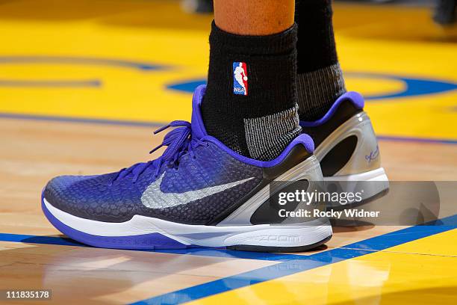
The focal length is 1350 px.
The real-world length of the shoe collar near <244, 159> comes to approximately 0.14 m.
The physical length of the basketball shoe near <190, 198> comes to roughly 0.31 m.
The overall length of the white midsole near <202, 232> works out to 0.31 m.
